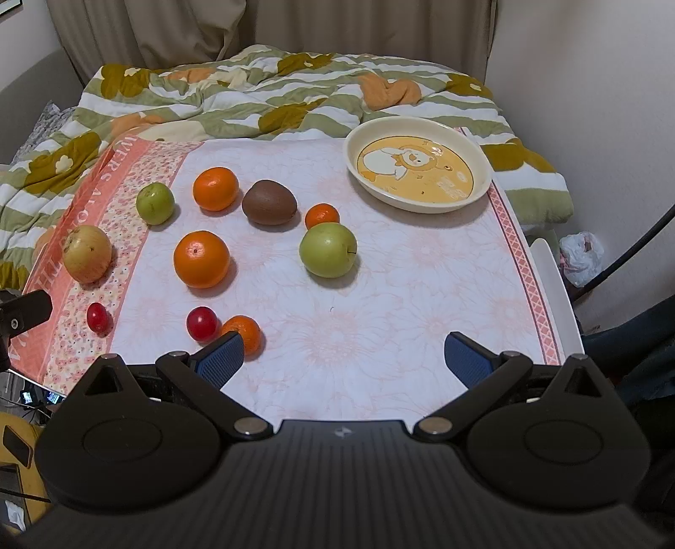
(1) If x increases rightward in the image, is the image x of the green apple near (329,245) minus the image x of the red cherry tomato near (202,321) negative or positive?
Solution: Positive.
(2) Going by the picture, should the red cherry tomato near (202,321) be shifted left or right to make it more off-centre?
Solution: Left.
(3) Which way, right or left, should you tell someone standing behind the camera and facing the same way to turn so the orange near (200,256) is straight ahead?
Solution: Left.
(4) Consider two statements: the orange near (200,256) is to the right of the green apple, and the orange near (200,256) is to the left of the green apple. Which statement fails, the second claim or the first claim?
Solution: The first claim.
